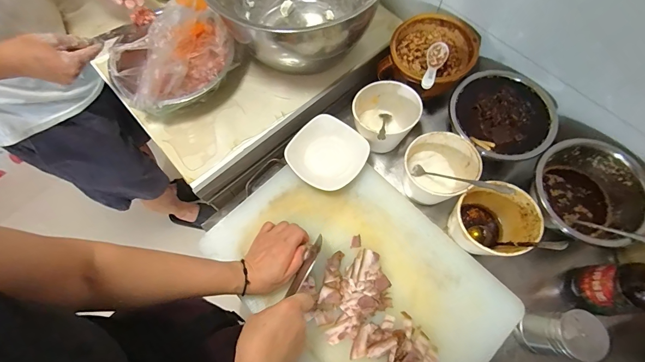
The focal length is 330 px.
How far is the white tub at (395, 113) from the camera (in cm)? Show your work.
Edges: (386, 80), (386, 152)
Physical size ≈ 13.3 cm
Size in pixels = 152 − 80 = 72 px
Depth = focal length × physical size / size in pixels = 330 × 13.3 / 72 = 61.0 cm
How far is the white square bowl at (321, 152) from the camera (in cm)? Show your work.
Edges: (299, 130), (355, 178)
Physical size ≈ 13.0 cm
Size in pixels = √((355 − 299)² + (178 − 130)²) = 74 px
Depth = focal length × physical size / size in pixels = 330 × 13.0 / 74 = 58.0 cm
